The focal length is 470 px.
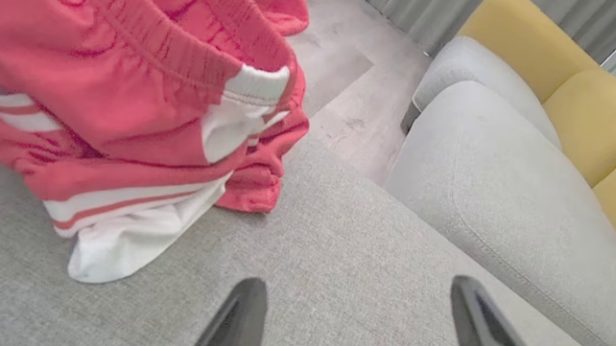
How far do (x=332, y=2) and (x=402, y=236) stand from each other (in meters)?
2.596

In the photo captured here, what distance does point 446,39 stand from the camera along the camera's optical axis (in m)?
3.491

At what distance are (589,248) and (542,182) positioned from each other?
0.178 metres

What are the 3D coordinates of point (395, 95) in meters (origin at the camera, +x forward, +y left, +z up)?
(2.133, -0.392, 0.338)

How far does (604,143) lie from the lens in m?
1.636

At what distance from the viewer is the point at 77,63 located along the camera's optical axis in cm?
18.0

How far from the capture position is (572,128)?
1976 millimetres

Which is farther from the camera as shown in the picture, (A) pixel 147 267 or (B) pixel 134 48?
(A) pixel 147 267

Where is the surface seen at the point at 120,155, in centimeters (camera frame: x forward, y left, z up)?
(19.1, 7.1, 0.6)

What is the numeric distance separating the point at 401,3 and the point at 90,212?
3.604 meters

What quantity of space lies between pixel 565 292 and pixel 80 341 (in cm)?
62.0

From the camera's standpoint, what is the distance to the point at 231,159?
0.224 metres

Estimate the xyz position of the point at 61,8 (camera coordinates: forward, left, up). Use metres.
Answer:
(0.176, 0.082, 0.055)

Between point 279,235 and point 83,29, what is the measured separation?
0.457 feet

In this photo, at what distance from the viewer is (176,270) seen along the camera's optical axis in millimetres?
213

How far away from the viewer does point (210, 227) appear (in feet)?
0.811

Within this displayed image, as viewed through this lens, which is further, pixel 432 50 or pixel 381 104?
pixel 432 50

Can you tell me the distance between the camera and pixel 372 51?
2.520 m

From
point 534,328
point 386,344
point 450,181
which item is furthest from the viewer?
point 450,181

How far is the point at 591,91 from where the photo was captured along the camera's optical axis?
6.937 ft

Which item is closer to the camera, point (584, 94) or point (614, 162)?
point (614, 162)

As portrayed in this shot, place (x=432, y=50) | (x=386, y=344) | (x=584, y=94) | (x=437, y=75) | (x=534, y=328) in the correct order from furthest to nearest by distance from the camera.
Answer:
(x=432, y=50) → (x=584, y=94) → (x=437, y=75) → (x=534, y=328) → (x=386, y=344)

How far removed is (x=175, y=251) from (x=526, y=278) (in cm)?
51.7
